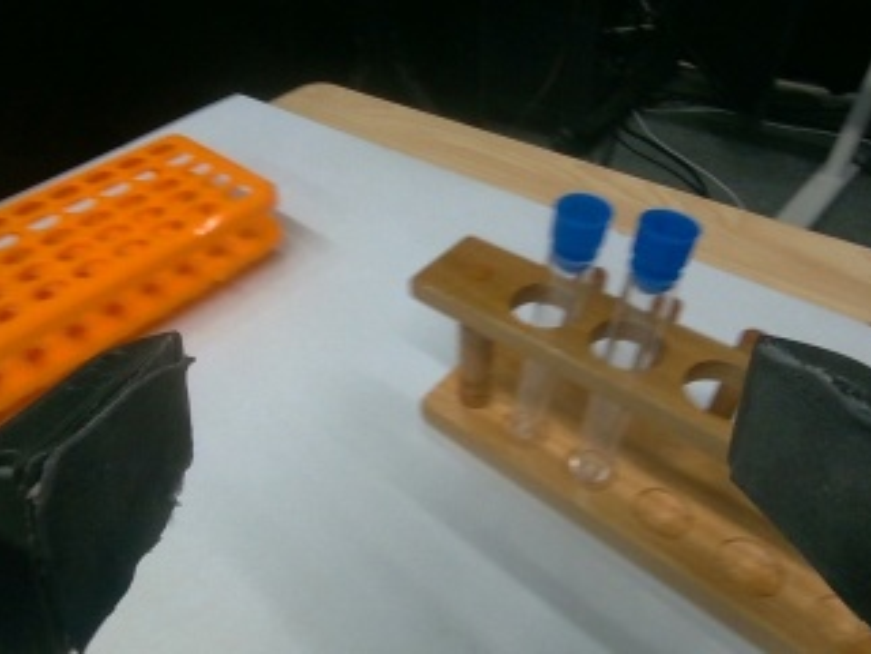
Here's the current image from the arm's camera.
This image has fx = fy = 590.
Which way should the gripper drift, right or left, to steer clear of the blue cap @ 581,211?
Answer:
left
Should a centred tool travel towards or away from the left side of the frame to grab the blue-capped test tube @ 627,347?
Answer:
away from
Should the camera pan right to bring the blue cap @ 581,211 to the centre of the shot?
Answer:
yes
